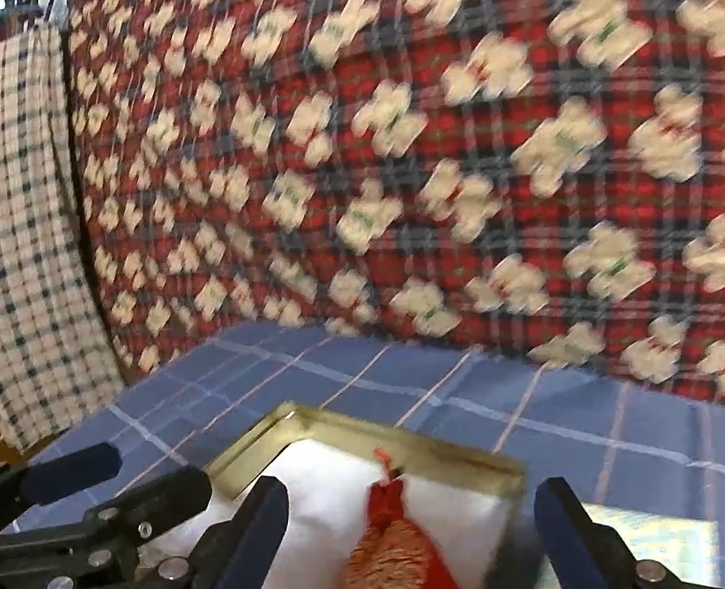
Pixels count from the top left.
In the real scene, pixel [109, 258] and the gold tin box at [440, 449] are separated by 0.860 m, point to point.
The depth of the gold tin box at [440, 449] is 0.257 m.
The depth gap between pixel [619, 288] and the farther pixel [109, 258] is 0.497 m.
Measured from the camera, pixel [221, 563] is 0.070 m away.
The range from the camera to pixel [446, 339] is 0.459 m.
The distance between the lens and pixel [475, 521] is 0.232 m.
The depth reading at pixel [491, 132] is 0.334 m.
